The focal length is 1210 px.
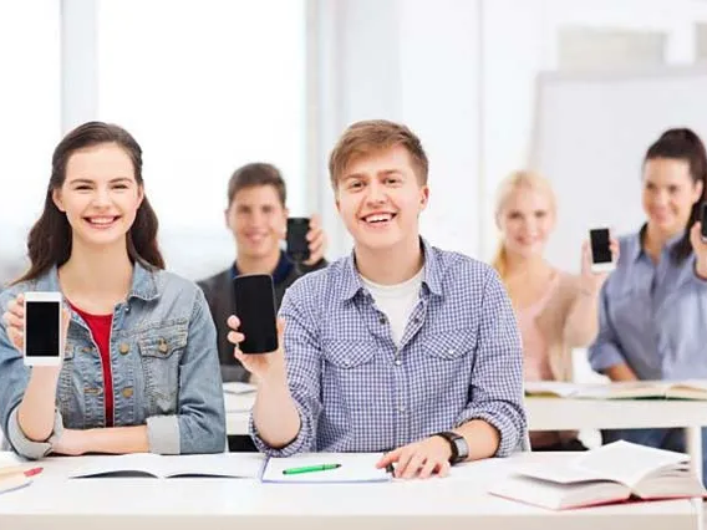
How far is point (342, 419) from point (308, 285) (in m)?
0.29

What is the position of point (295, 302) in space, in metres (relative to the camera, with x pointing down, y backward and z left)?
(0.08, -2.48, 0.12)

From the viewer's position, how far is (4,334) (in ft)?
7.88

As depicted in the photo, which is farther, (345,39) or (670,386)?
(345,39)

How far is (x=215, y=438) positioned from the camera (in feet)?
8.26

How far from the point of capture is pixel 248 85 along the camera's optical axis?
5232mm

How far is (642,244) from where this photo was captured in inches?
165

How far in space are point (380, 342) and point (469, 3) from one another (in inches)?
124

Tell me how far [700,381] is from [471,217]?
180cm

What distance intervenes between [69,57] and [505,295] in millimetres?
2677

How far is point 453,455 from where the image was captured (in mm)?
2177

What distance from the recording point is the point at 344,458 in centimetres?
224

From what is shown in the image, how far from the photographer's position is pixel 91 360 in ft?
8.13

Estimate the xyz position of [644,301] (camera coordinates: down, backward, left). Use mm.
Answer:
(127, -4185, -1005)

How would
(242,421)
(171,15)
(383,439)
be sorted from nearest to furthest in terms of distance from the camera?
(383,439)
(242,421)
(171,15)

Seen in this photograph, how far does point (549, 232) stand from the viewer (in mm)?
4375

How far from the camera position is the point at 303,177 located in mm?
5436

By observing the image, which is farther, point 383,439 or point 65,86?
point 65,86

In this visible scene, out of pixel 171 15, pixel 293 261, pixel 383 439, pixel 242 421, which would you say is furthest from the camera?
pixel 171 15

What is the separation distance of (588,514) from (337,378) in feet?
2.46

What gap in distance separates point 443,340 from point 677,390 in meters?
1.27

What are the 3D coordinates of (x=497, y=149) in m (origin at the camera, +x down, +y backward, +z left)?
(-0.51, -5.35, -0.64)
